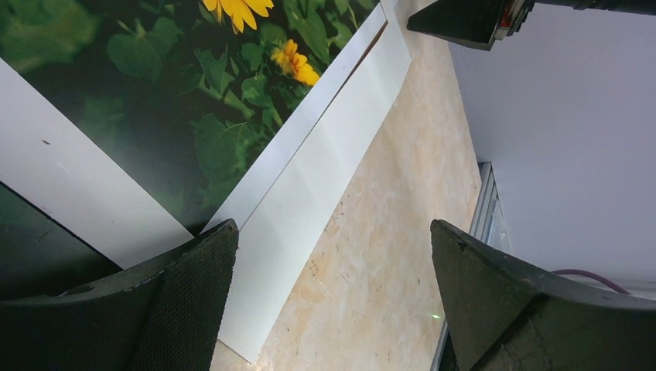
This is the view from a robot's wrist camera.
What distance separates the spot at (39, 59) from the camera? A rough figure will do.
10 cm
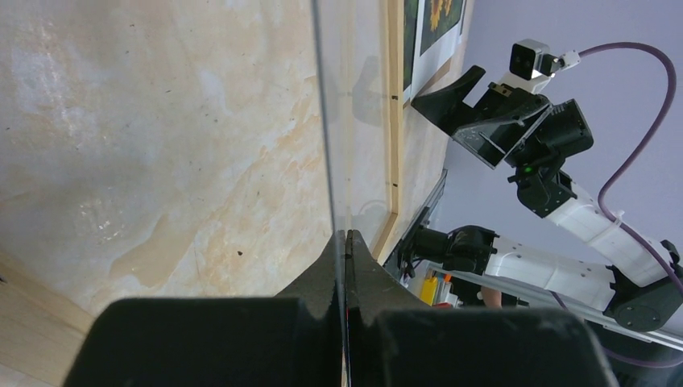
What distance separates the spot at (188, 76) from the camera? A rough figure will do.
14 cm
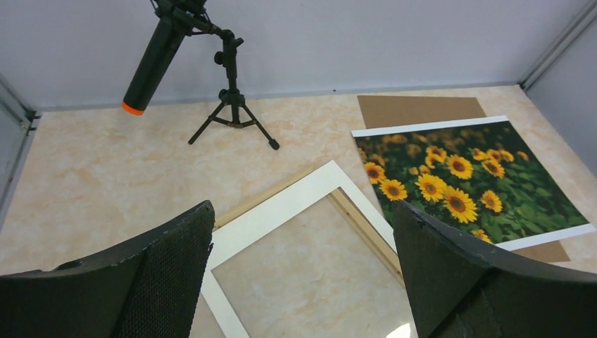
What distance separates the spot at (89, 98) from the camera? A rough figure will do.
60 cm
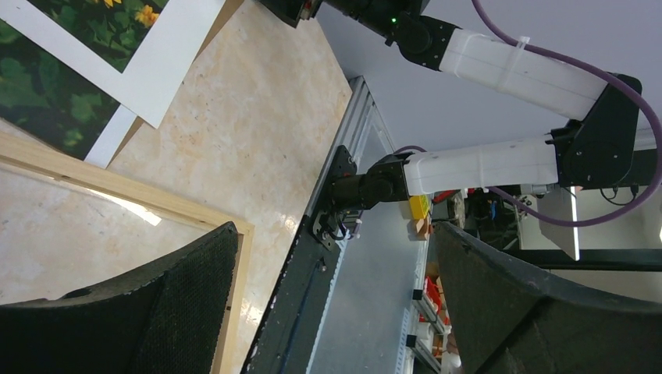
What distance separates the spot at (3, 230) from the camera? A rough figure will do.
23 cm
